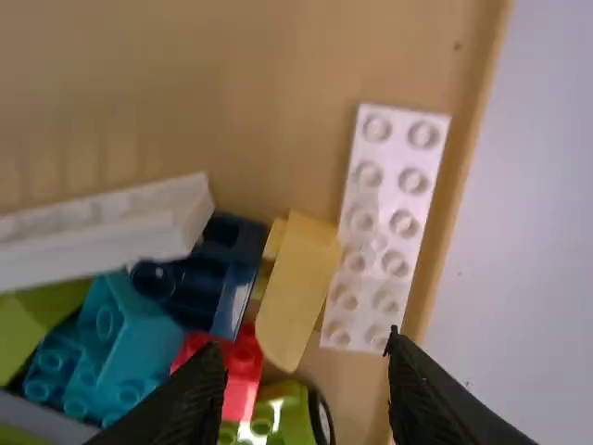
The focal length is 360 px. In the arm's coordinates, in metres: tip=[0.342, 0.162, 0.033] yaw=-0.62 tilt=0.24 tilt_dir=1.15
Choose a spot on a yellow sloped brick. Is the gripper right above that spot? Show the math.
Yellow sloped brick: pixel (296, 294)
Where the gripper would land: (310, 309)
Gap right in the image ≈ -0.004 m
Gap up in the image ≈ 0.006 m
Image right, in the arm's axes = (cos(yaw), sin(yaw)) = (cos(-0.62), sin(-0.62)) = (0.814, -0.581)
Image up, in the arm's axes = (-sin(yaw), cos(yaw)) = (0.581, 0.814)
Move = gap right × image right + gap up × image up = -0.004 × (0.814, -0.581) + 0.006 × (0.581, 0.814) = (0.000, 0.007) m
Goal = tip + move = (0.342, 0.162) + (0.000, 0.007) = (0.342, 0.169) m
Distance to move = √(0.000² + 0.007²) = 0.007 m
Lined up (within 0.02 m)? 0.007 < 0.02, so yes
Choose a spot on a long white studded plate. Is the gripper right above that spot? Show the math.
Long white studded plate: pixel (386, 227)
Where the gripper would land: (310, 309)
Gap right in the image ≈ 0.028 m
Gap up in the image ≈ 0.024 m
Image right, in the arm's axes = (cos(yaw), sin(yaw)) = (cos(-0.62), sin(-0.62)) = (0.814, -0.581)
Image up, in the arm's axes = (-sin(yaw), cos(yaw)) = (0.581, 0.814)
Move = gap right × image right + gap up × image up = 0.028 × (0.814, -0.581) + 0.024 × (0.581, 0.814) = (0.037, 0.003) m
Goal = tip + move = (0.342, 0.162) + (0.037, 0.003) = (0.379, 0.165) m
Distance to move = √(0.037² + 0.003²) = 0.037 m
Lined up (within 0.02 m)? 0.037 ≥ 0.02, so no
